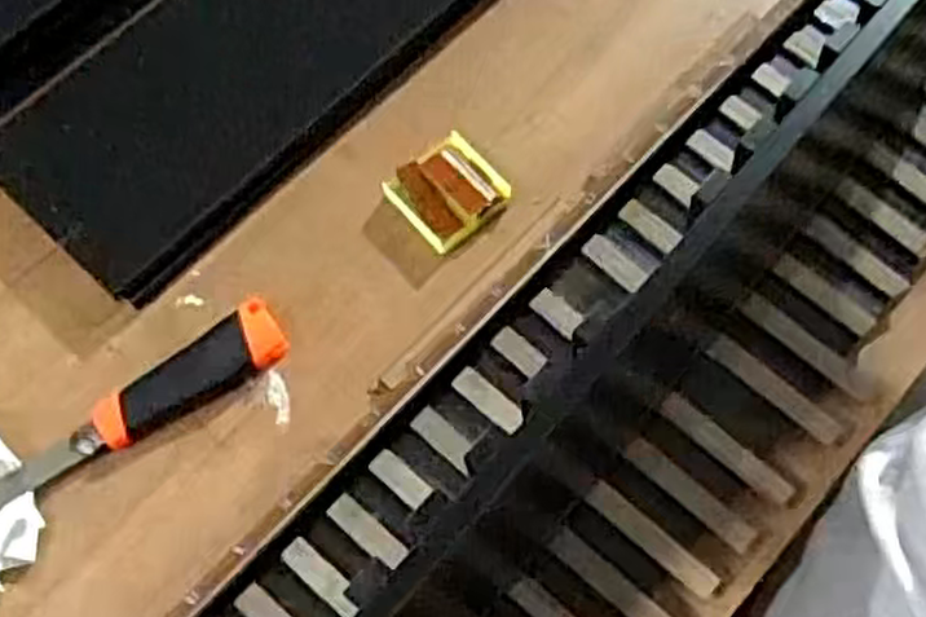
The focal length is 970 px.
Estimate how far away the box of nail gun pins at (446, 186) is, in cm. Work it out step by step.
Edge pixels: (410, 159), (478, 232)
Actual span ≈ 6.9 cm
Span in the image = sqrt((478 - 410)^2 + (232 - 159)^2) = 100 px
Depth = focal length * actual span / span in the image = 970 * 6.9 / 100 = 66.9 cm
